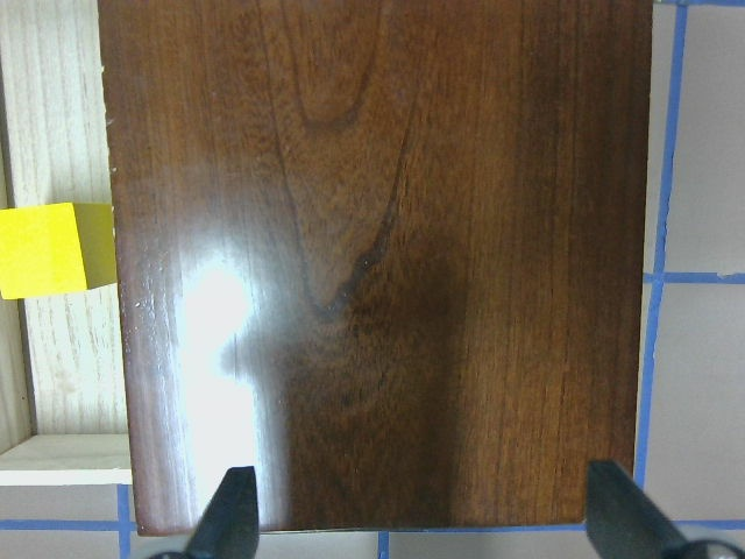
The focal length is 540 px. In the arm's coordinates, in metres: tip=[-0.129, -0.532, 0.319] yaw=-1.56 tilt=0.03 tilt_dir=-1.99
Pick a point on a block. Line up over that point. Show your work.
Block: at (55, 245)
Where the gripper would land: (394, 367)
Gap right in the picture ~ -0.192 m
Gap up in the picture ~ 0.061 m
Picture right, in the arm's axes = (cos(yaw), sin(yaw)) = (cos(-1.56), sin(-1.56)) = (0.011, -1.000)
Picture up, in the arm's axes = (-sin(yaw), cos(yaw)) = (1.000, 0.011)
Move = gap right * picture right + gap up * picture up = -0.192 * (0.011, -1.000) + 0.061 * (1.000, 0.011) = (0.059, 0.193) m
Goal = tip + move = (-0.129, -0.532) + (0.059, 0.193) = (-0.070, -0.339) m
Length of the move = sqrt(0.059**2 + 0.193**2) = 0.202 m
Already lined up (within 0.02 m)? 0.202 >= 0.02, so no
